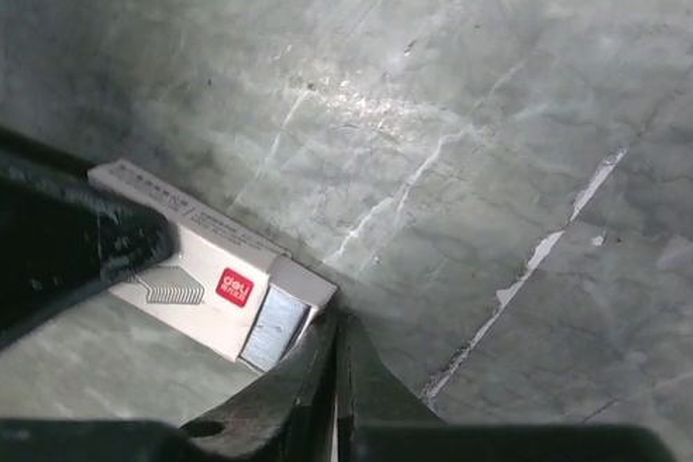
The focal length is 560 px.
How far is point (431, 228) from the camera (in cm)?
13.3
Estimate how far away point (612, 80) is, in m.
0.11
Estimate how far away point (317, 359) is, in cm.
10.6
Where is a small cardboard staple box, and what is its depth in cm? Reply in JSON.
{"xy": [230, 288], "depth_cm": 13.9}
